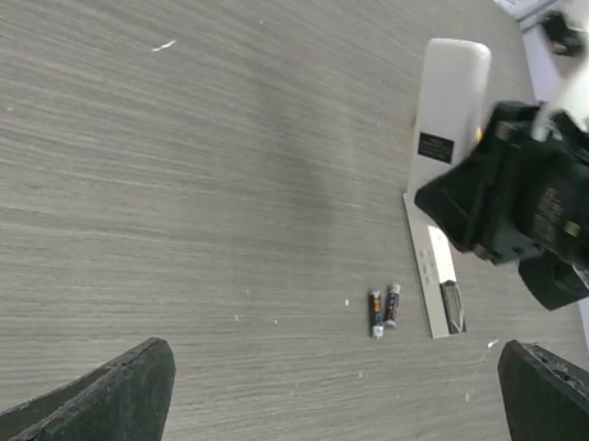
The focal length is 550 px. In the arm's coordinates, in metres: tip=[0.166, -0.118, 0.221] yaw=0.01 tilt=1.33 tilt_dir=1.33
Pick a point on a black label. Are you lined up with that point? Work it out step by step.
Black label: pixel (433, 146)
Where the gripper would land if lowered straight down: (58, 419)
Error right in the picture ≈ 0.183 m
Error up in the picture ≈ 0.200 m
Picture right, in the arm's axes = (cos(yaw), sin(yaw)) = (cos(0.01), sin(0.01)) = (1.000, 0.010)
Picture up, in the arm's axes = (-sin(yaw), cos(yaw)) = (-0.010, 1.000)
Move = error right × picture right + error up × picture up = 0.183 × (1.000, 0.010) + 0.200 × (-0.010, 1.000) = (0.181, 0.202) m
New position = tip + move = (0.166, -0.118) + (0.181, 0.202) = (0.347, 0.084) m
Length of the move = √(0.181² + 0.202²) = 0.271 m
Lined up (within 0.02 m)? 0.271 ≥ 0.02, so no
